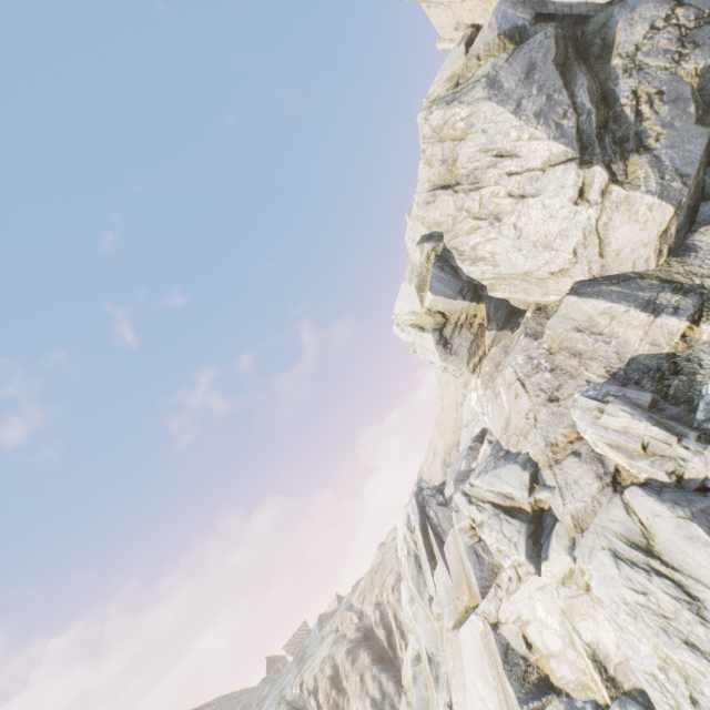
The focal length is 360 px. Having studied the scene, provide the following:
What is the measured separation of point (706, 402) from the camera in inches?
433

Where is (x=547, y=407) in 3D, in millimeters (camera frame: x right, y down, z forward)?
(8912, 2440, 16438)

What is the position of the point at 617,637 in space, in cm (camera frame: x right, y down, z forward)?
(775, 834, 1048)

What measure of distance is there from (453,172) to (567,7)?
27.8ft

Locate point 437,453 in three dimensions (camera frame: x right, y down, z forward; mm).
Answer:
(13307, 15807, 57156)

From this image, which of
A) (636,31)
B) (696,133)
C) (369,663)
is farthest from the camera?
(369,663)

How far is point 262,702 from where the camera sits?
4847 centimetres

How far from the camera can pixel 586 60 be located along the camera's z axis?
54.4 feet

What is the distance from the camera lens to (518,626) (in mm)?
14609

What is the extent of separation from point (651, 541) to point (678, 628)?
2.28 meters

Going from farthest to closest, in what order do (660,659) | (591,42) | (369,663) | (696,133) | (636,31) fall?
(369,663)
(591,42)
(636,31)
(696,133)
(660,659)

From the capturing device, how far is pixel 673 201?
12961mm

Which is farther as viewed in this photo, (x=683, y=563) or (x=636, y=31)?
(x=636, y=31)

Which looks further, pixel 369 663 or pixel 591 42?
pixel 369 663

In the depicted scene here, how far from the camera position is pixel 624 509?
12.0 metres

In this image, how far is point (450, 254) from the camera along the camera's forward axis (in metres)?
22.3

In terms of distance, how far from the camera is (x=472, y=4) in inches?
771

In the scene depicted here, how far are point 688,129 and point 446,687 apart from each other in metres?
27.1

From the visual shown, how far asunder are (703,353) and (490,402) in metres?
10.8

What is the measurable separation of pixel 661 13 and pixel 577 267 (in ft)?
34.2

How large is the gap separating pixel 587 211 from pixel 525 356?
23.8 ft

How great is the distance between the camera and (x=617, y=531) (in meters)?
11.9

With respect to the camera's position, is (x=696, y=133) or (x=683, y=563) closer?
(x=683, y=563)
